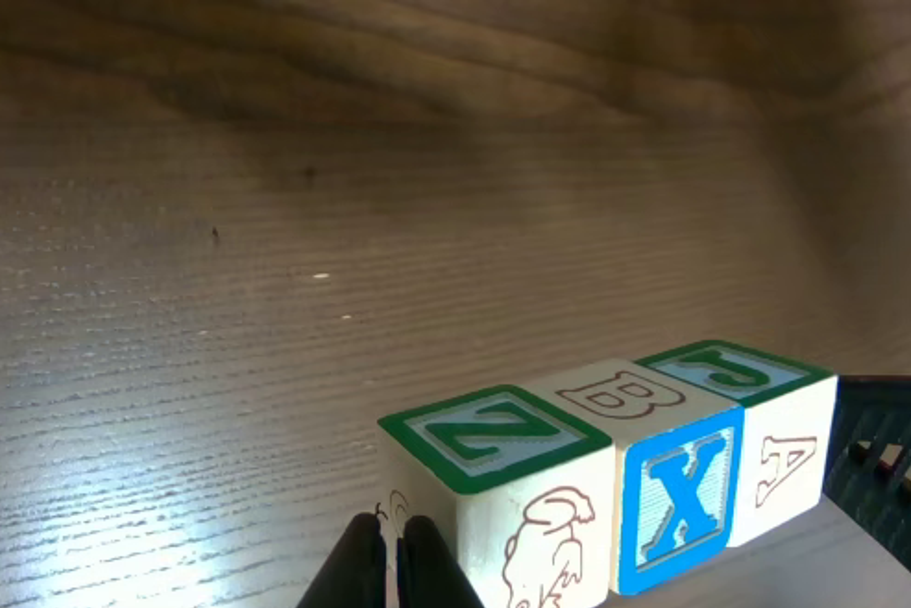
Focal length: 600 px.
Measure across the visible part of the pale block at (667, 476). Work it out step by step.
Physical size ≈ 4.0 cm
Edges: (616, 361), (704, 560)
Apparent size = sqrt((704 - 616)^2 + (560 - 361)^2) = 218 px
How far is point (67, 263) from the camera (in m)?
0.174
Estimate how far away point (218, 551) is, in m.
0.210
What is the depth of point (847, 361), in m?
0.373
